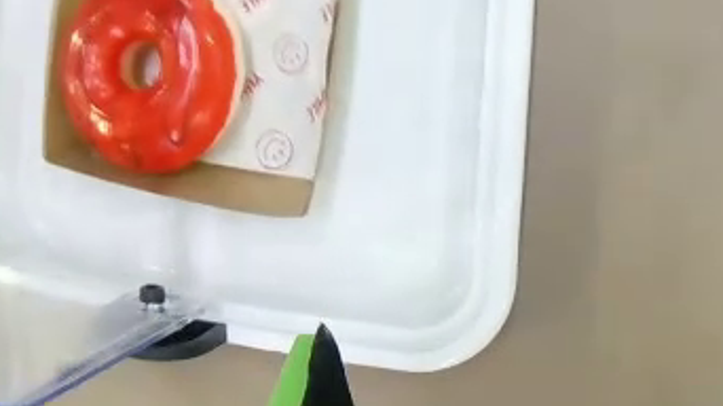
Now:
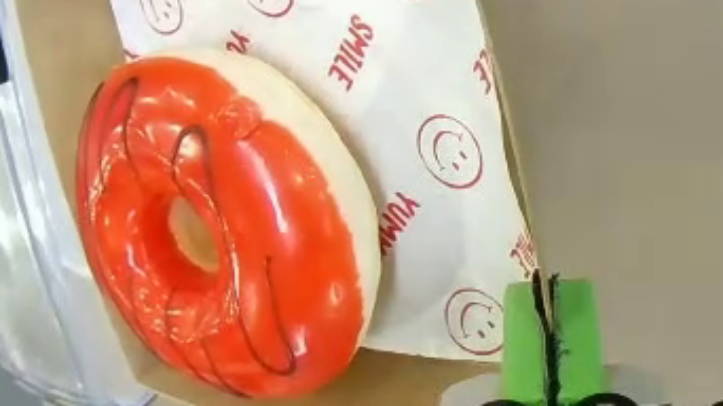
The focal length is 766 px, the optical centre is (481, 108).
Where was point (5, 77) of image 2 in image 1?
out of view
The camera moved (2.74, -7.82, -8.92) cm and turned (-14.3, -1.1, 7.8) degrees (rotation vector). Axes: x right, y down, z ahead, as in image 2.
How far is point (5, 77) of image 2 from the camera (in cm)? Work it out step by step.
In image 1: out of view, so can't triangulate
Estimated depth ≈ 23.4 cm
